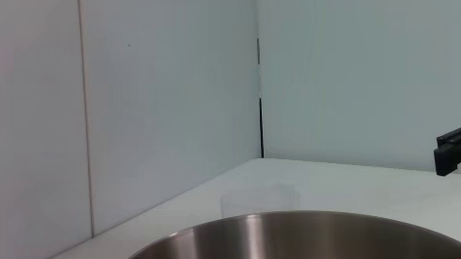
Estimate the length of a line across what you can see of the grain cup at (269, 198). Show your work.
Actual size ~ 10.6 cm
Opposite edges: (221, 204), (299, 195)
Size in the image = sqrt((299 - 221)**2 + (204 - 195)**2) = 79 px
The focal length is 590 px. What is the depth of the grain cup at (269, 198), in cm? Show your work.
Distance from the camera = focal length * actual size / size in the image = 590 * 10.6 / 79 = 79.2 cm
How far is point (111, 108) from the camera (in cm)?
69.5
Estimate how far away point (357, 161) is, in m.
0.958
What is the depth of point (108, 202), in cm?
68.8
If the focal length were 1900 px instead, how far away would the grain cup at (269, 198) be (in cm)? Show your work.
Distance from the camera = focal length * actual size / size in the image = 1900 * 10.6 / 79 = 254.9 cm
